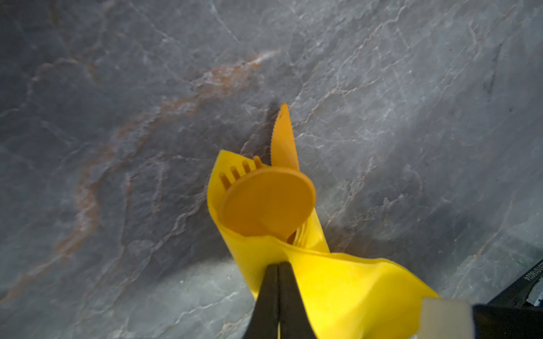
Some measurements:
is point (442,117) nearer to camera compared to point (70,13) no
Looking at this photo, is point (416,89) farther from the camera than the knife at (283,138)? yes
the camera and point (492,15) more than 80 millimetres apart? yes
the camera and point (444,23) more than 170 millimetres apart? no
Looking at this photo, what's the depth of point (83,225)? 80 millimetres
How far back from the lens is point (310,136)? 101 millimetres
